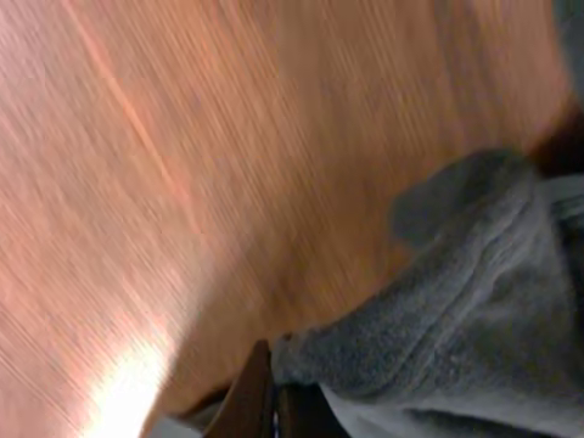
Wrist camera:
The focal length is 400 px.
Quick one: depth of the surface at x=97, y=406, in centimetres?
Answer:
~16.0 cm.
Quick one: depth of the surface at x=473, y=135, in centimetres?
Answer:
~15.3 cm.
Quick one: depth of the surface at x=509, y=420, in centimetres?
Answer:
~17.8 cm.
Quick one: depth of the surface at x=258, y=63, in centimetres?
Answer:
~13.2 cm.
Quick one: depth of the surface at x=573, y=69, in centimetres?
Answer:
~15.2 cm.
